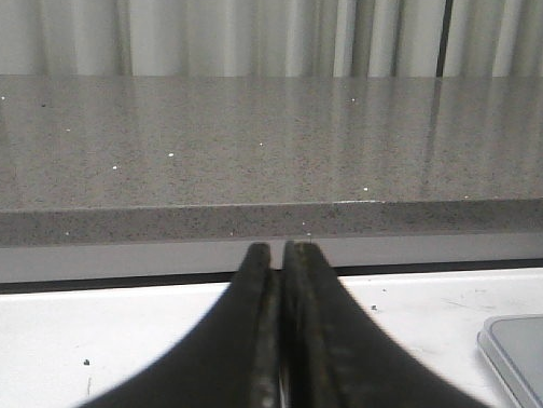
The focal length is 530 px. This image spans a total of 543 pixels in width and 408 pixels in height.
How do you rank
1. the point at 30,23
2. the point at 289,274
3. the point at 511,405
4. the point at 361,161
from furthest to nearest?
the point at 30,23 > the point at 361,161 > the point at 511,405 > the point at 289,274

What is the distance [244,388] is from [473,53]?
1.252 metres

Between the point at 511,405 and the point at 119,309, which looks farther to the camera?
the point at 119,309

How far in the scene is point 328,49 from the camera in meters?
1.144

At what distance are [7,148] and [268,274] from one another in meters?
0.695

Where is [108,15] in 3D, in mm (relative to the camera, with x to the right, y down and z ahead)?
(-339, -391, 1086)

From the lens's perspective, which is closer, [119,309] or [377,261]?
[119,309]

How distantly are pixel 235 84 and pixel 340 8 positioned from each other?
11.00 inches

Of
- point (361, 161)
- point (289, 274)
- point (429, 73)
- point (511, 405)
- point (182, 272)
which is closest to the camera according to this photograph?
point (289, 274)

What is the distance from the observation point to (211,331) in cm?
8.0

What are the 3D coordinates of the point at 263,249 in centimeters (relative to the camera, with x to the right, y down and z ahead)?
(-0.2, 1.0, 11.9)

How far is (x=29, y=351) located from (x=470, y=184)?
490mm

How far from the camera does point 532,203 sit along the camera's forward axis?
58.7 cm

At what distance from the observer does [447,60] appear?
1.161 m

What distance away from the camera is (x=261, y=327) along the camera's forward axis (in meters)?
0.083

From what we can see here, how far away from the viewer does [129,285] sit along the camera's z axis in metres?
0.592

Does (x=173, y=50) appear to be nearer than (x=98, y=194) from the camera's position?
No

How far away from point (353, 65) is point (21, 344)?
89.6 centimetres

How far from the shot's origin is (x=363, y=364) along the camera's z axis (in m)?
0.071

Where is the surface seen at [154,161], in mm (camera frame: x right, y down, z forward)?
(-147, -54, 669)

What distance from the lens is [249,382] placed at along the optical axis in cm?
6.5

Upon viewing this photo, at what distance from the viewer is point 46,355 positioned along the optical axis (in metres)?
0.497

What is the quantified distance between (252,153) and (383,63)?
1.926 ft
